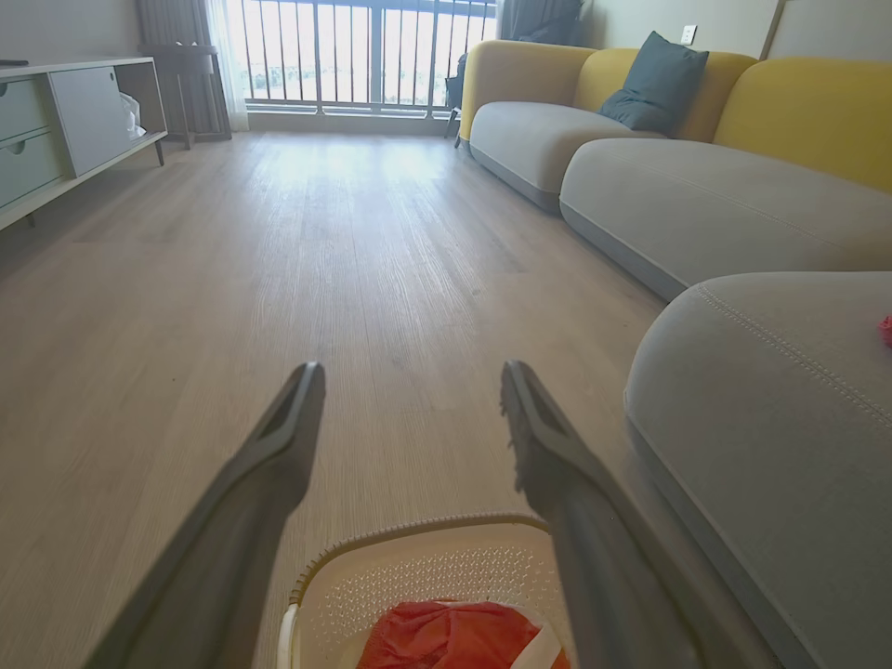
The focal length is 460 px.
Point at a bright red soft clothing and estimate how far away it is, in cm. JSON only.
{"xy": [431, 635], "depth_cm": 48.5}
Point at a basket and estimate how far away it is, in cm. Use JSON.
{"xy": [464, 558], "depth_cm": 49.9}
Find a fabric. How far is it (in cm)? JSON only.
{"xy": [649, 105], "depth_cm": 175.1}
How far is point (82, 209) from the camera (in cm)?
166.4
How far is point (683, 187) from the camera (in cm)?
113.4
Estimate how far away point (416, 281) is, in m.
1.29
